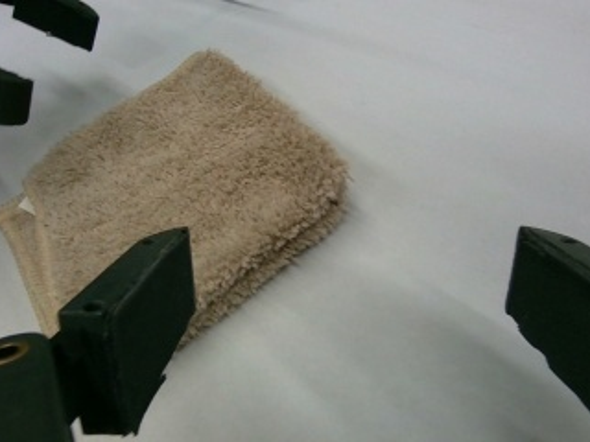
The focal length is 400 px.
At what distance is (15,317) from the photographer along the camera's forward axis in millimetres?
175

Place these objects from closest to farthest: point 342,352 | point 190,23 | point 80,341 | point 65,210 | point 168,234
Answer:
1. point 80,341
2. point 168,234
3. point 342,352
4. point 65,210
5. point 190,23

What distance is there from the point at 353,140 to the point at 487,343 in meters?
0.103

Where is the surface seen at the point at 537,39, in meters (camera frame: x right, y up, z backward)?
(0.119, 0.089, -0.190)

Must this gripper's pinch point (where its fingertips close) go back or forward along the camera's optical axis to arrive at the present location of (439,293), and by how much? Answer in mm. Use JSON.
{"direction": "forward", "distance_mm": 19}

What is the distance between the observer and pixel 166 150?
0.189m

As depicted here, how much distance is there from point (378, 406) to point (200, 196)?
4.01 inches

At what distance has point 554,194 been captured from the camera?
0.462 ft

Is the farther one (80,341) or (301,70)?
(301,70)

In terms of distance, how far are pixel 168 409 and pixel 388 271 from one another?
8.7 cm

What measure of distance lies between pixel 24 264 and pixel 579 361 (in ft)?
0.664

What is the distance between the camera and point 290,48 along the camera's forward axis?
0.242 m

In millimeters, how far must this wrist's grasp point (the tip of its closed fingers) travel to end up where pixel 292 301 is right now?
42

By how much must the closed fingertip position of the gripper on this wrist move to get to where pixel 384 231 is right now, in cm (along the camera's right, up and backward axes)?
(2.0, 0.3, -3.9)

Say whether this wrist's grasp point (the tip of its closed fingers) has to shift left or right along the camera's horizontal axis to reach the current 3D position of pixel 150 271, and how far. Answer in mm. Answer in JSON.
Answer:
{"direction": "left", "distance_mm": 42}

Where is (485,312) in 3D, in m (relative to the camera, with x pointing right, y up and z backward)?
(0.061, -0.029, -0.124)

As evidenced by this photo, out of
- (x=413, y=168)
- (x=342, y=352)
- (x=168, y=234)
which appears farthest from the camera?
(x=413, y=168)

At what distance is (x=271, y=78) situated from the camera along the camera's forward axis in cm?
22.8

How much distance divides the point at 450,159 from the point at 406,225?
0.037 meters

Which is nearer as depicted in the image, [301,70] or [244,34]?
[301,70]

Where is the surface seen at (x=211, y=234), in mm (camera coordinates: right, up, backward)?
(-31, -5, -152)

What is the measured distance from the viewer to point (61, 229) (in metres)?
0.178

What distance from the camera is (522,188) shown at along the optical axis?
0.477 feet

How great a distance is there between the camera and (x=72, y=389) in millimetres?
67

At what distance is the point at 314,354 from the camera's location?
0.131 metres

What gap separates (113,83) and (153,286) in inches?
9.43
